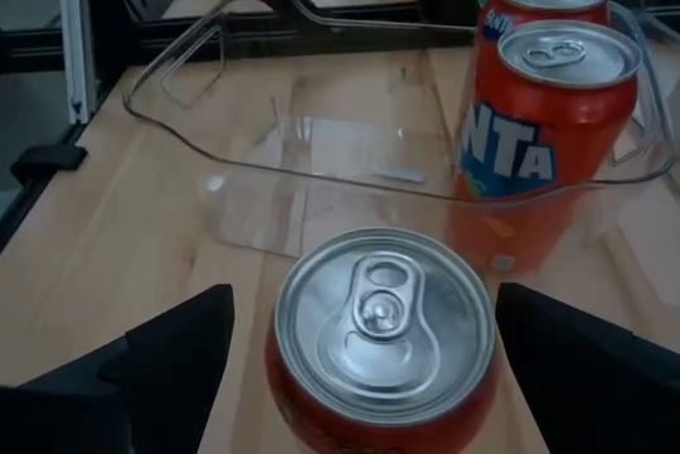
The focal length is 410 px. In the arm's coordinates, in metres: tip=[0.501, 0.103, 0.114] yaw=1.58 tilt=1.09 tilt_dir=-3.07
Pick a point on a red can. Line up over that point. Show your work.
Red can: pixel (382, 336)
Going straight down, the gripper lands at: (357, 300)
Error right in the image ~ 0.006 m
Error up in the image ~ -0.012 m
Image right, in the arm's axes = (cos(yaw), sin(yaw)) = (cos(1.58), sin(1.58)) = (-0.009, 1.000)
Image up, in the arm's axes = (-sin(yaw), cos(yaw)) = (-1.000, -0.009)
Move = error right * image right + error up * image up = 0.006 * (-0.009, 1.000) + (-0.012) * (-1.000, -0.009) = (0.012, 0.006) m
Target = tip + move = (0.501, 0.103) + (0.012, 0.006) = (0.513, 0.109) m
Distance to move = sqrt(0.012**2 + 0.006**2) = 0.013 m
Lined up before the move (within 0.02 m)? 0.013 < 0.02, so yes
